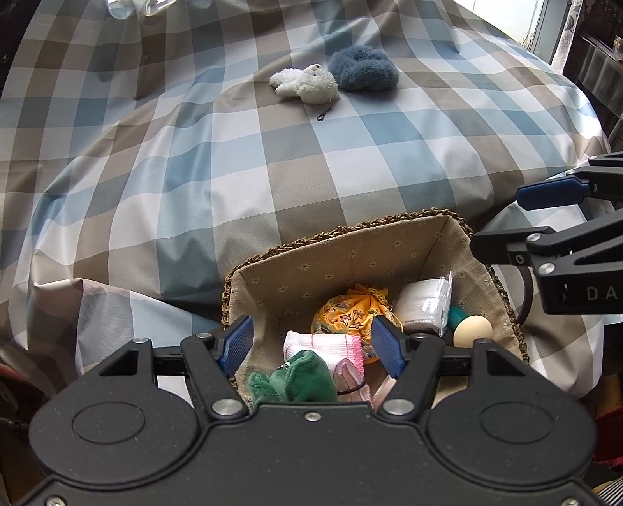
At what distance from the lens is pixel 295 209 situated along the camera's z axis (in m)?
0.270

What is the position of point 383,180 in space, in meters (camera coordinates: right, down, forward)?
(0.070, -0.074, 0.282)

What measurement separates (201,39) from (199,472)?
0.636 meters

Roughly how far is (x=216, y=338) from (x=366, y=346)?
0.557 ft

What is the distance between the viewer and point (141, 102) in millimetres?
421

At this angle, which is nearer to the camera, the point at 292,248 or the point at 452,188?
the point at 292,248

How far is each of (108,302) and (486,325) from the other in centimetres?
32.9

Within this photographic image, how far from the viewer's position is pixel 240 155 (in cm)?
30.6

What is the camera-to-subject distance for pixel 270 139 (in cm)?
31.8

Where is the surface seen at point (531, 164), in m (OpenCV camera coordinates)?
(0.293, -0.119, 0.296)

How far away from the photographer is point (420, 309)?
0.255 metres

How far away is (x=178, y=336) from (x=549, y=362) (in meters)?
0.348

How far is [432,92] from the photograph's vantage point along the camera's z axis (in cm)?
36.8

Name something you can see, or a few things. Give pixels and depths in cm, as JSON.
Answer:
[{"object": "orange drawstring pouch", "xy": [352, 313], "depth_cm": 25.7}, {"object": "plastic-wrapped white packet", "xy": [425, 302], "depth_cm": 25.5}, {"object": "green plush toy", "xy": [296, 380], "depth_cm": 15.4}, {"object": "basket", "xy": [273, 259], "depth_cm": 24.5}, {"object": "cream ball", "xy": [472, 330], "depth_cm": 21.6}]

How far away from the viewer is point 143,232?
0.262m

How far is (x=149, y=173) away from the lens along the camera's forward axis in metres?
0.298

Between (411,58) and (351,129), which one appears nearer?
(351,129)

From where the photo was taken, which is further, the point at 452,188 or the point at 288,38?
the point at 288,38
